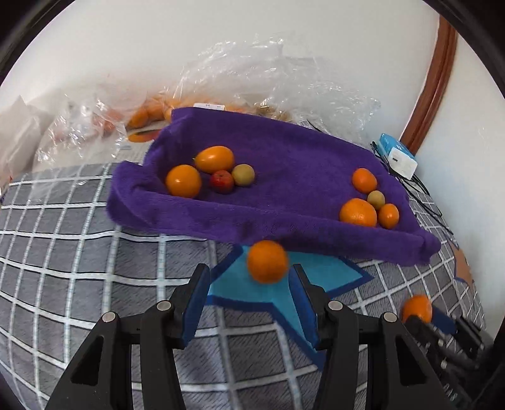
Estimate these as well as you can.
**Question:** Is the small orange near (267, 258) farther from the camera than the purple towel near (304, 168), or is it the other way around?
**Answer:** purple towel

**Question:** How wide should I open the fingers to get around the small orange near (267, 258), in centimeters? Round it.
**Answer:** 3

